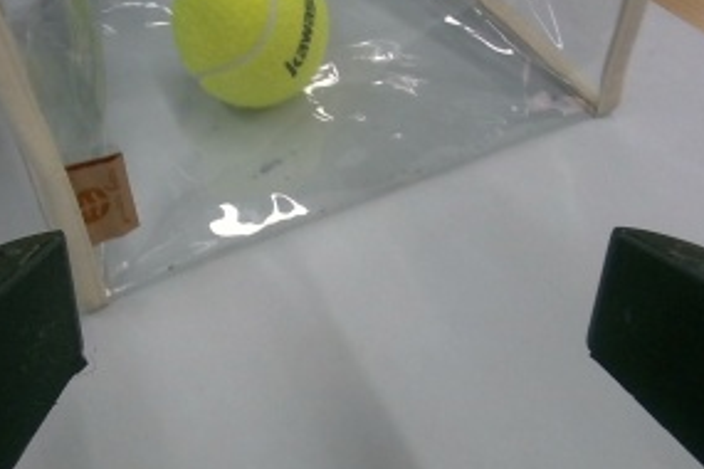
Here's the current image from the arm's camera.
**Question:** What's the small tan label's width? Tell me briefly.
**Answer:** Around 16 mm across.

